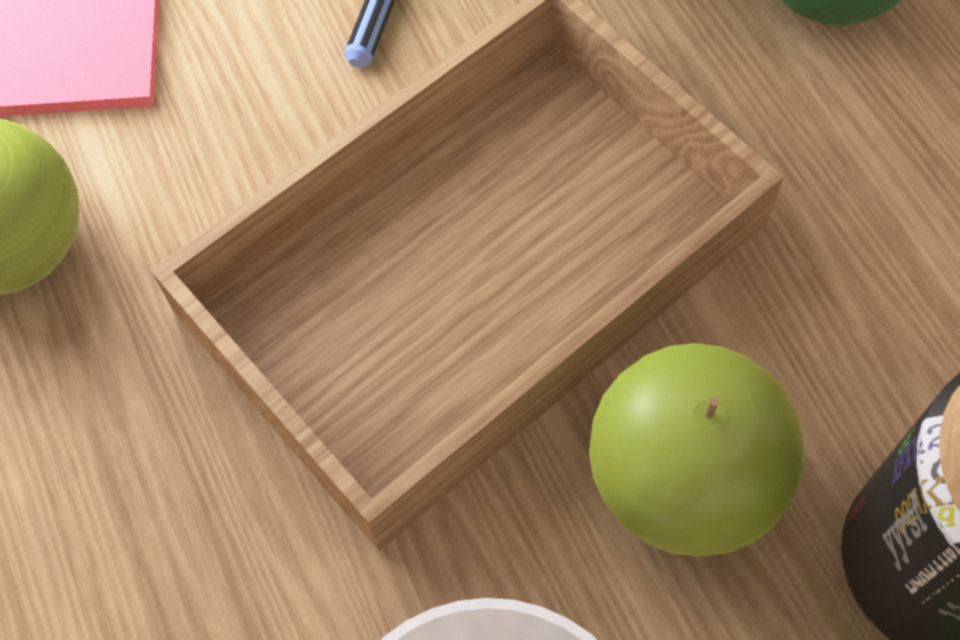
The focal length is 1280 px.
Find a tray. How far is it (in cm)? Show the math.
Location: (466, 256)
Edge pixels: (261, 413), (664, 74)
Span in the image = sqrt((664 - 261)^2 + (413 - 74)^2) = 527 px
Physical span ≈ 18.4 cm
Distance from the camera = focal length * physical span / span in the image = 1280 * 18.4 / 527 = 44.7 cm
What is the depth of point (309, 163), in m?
0.44
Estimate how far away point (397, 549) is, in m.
0.42
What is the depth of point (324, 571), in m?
0.41
